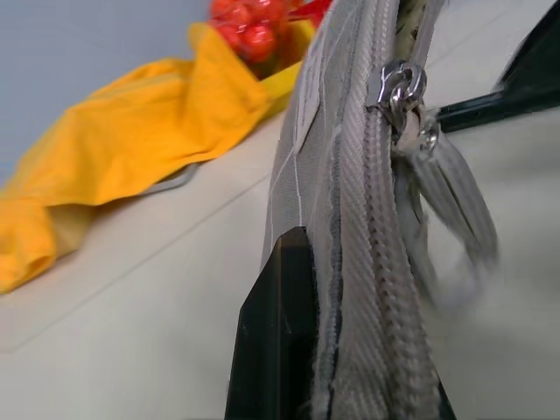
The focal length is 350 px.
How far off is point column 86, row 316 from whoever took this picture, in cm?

Measured from the camera, point column 86, row 316 is 23cm away.

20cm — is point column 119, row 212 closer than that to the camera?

no

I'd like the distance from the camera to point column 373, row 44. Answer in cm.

The range from the camera to point column 373, row 44 is 8cm.

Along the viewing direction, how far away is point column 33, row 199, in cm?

The camera sees point column 33, row 199 at a depth of 29cm.

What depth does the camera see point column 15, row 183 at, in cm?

Looking through the camera, point column 15, row 183 is about 31cm away.

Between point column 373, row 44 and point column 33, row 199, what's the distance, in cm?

The 3D distance between point column 373, row 44 and point column 33, row 199 comes to 32cm.

